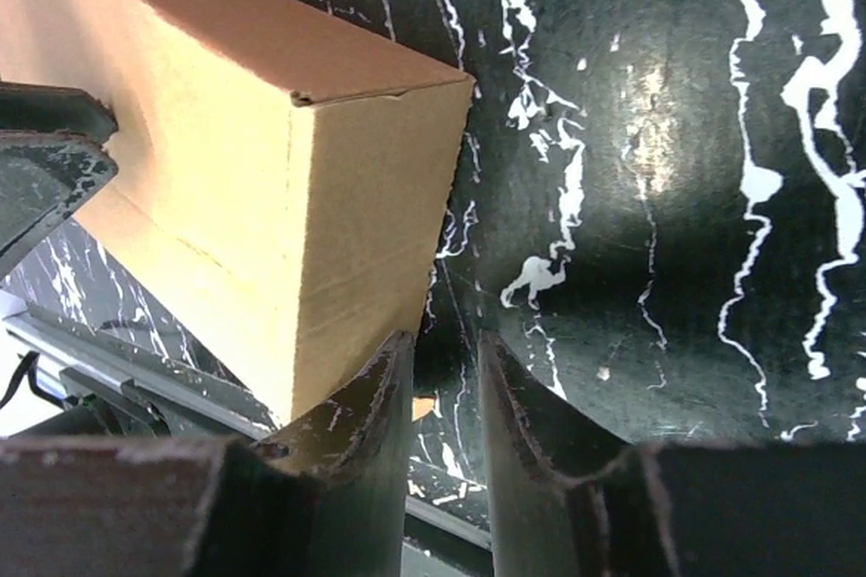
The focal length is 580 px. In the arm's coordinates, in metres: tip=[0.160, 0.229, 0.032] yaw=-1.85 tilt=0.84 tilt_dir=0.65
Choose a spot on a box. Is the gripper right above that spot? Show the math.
Box: pixel (286, 143)
Going straight down, the gripper lands at: (495, 323)
Error right in the picture ≈ -0.010 m
Error up in the picture ≈ 0.056 m
Picture right, in the arm's axes = (cos(yaw), sin(yaw)) = (cos(-1.85), sin(-1.85)) = (-0.276, -0.961)
Picture up, in the arm's axes = (-sin(yaw), cos(yaw)) = (0.961, -0.276)
Move = error right × picture right + error up × picture up = -0.010 × (-0.276, -0.961) + 0.056 × (0.961, -0.276) = (0.057, -0.006) m
Goal = tip + move = (0.160, 0.229) + (0.057, -0.006) = (0.217, 0.223) m
Distance to move = √(0.057² + (-0.006)²) = 0.057 m
Lined up (within 0.02 m)? 0.057 ≥ 0.02, so no
